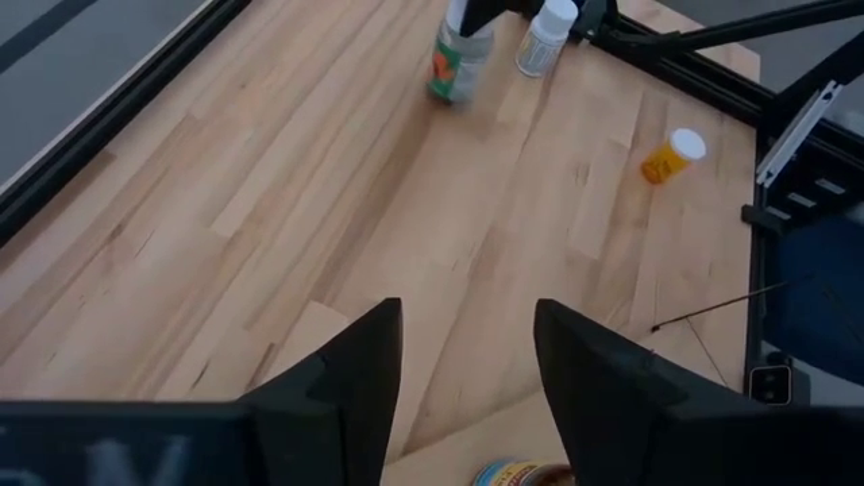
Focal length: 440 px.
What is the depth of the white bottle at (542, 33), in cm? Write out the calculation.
Physical size ≈ 4.7 cm
Edge pixels: (529, 27), (561, 43)
Size in pixels = √((561 - 529)² + (43 - 27)²) = 36 px
Distance from the camera = focal length · physical size / size in pixels = 440 · 4.7 / 36 = 57.4 cm
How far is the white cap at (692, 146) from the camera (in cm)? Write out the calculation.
Physical size ≈ 4.7 cm
Edge pixels: (670, 135), (705, 153)
Size in pixels = √((705 - 670)² + (153 - 135)²) = 39 px
Distance from the camera = focal length · physical size / size in pixels = 440 · 4.7 / 39 = 53.0 cm
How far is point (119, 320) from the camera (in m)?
0.371
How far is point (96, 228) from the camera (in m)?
0.395
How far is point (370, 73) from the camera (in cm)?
54.2
